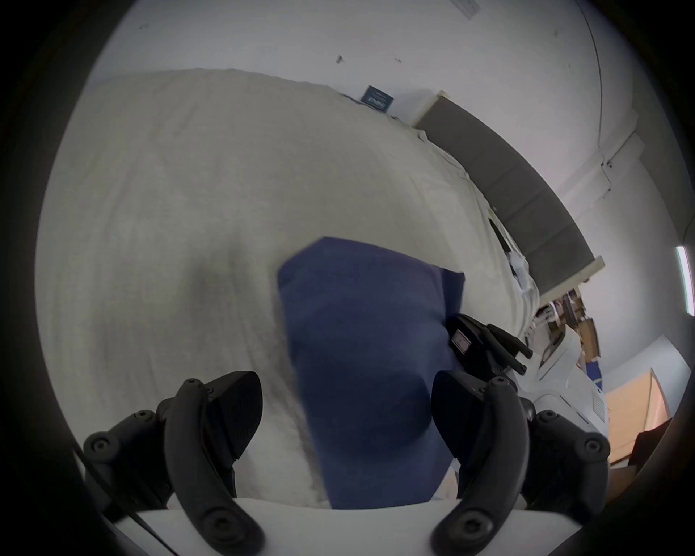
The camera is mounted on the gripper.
Query: How much farther off is pixel column 384, row 118 than pixel column 242, row 184? Reply in plain English.
Result: by 54.5 centimeters
Query: Range to pixel column 476, row 392? Reply in plain English.
Result: The camera is 6.3 centimeters from pixel column 476, row 392.
Query: Next: depth of pixel column 416, row 147 minus depth of pixel column 240, row 321. Reply in plain English.
Result: It's 49.7 centimeters deeper.
